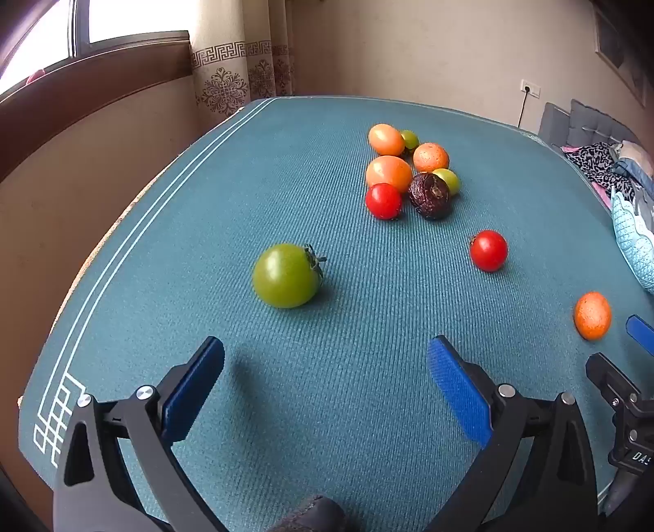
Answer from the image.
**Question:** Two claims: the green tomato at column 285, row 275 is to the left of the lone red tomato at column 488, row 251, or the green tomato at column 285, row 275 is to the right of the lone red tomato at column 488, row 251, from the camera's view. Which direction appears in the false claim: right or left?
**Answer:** right

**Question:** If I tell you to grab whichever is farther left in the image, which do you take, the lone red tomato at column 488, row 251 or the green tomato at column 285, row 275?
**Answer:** the green tomato

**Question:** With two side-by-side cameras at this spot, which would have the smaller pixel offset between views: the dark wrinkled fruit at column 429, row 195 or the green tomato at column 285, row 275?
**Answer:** the dark wrinkled fruit

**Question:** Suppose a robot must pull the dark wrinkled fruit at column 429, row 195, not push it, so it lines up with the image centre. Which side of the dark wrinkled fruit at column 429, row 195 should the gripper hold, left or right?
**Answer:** left

